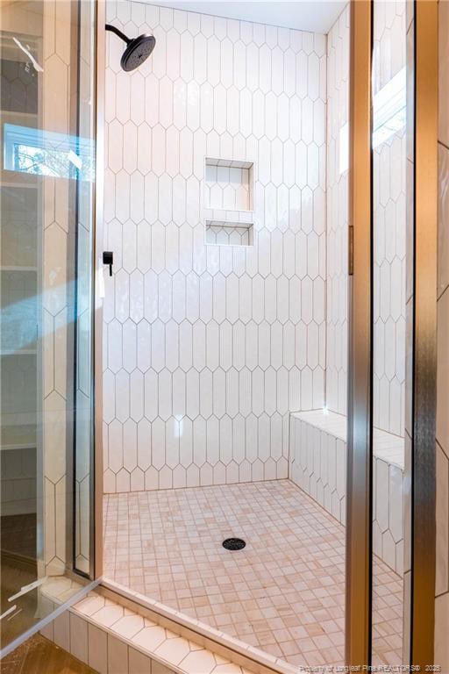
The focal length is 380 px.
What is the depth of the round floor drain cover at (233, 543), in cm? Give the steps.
Edges: (221, 544), (245, 544)
Real span ≈ 10.5 cm
Span in the image = 245 - 221 = 24 px
Distance = focal length · real span / span in the image = 380 · 10.5 / 24 = 166.2 cm
